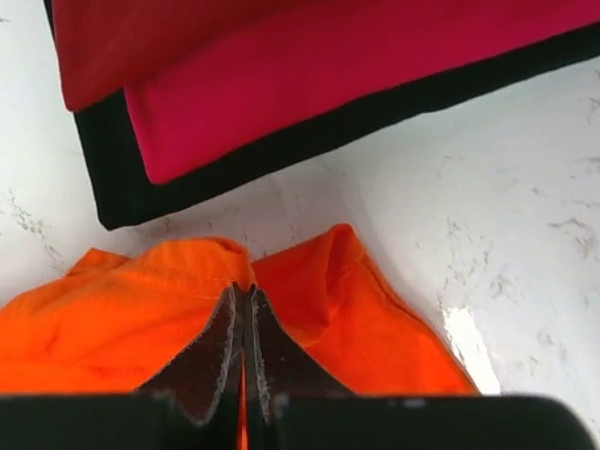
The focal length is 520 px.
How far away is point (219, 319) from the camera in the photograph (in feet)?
0.382

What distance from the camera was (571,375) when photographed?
239 millimetres

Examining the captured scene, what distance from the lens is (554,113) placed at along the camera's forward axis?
0.797ft

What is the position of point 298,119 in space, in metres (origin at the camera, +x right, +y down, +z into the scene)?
(-0.001, -0.045, 0.219)

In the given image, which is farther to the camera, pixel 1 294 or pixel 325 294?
pixel 1 294

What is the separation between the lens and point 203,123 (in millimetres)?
222

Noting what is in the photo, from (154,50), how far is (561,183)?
0.187 metres

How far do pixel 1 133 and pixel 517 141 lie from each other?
29.4 centimetres

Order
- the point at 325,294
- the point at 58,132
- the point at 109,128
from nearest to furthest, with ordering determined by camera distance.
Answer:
the point at 325,294
the point at 109,128
the point at 58,132

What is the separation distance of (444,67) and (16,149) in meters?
0.252

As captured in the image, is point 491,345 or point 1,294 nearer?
point 491,345

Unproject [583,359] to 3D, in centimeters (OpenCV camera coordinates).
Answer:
(12.5, 6.0, 23.8)

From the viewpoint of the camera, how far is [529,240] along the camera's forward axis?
0.801 feet

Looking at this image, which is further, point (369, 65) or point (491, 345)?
point (491, 345)

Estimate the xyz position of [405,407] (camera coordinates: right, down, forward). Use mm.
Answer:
(7, 12, 34)

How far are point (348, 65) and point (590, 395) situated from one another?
179 mm

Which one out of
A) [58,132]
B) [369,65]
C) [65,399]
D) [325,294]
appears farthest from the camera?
[58,132]

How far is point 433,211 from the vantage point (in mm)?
253

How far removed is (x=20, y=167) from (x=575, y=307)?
311 mm

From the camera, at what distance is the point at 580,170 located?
0.789 feet

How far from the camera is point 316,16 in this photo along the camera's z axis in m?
0.206

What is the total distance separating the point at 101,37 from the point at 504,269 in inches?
8.10

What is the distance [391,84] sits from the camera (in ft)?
0.696
